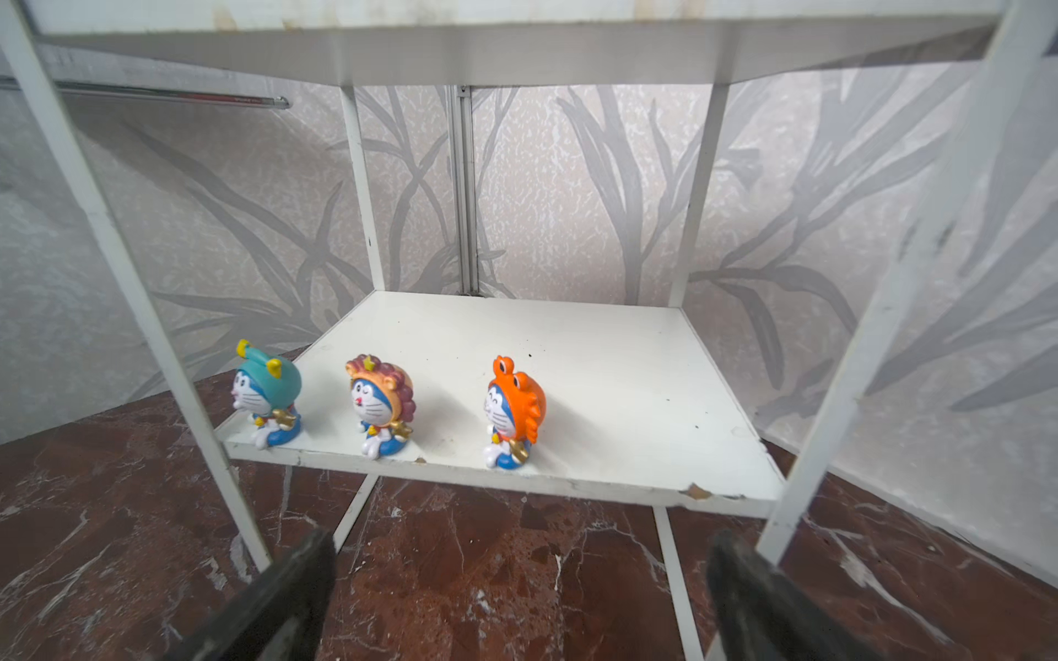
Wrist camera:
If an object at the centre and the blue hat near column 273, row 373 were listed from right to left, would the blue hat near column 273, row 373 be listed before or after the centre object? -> After
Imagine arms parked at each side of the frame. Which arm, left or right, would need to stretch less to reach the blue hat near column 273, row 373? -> Left
